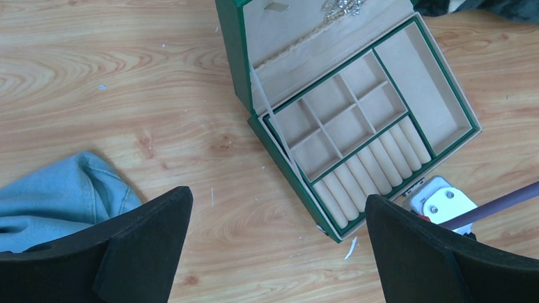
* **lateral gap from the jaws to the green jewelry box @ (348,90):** 7.5 centimetres to the right.
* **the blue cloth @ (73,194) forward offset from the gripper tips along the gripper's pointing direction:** 7.8 centimetres.
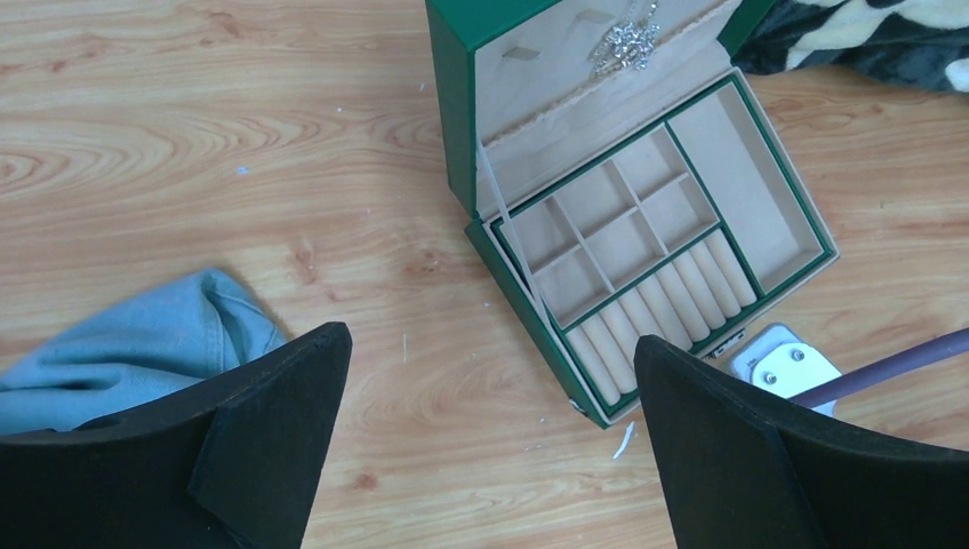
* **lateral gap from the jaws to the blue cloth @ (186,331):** 19.7 centimetres to the left.
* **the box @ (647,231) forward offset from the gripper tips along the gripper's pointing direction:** 17.5 centimetres.
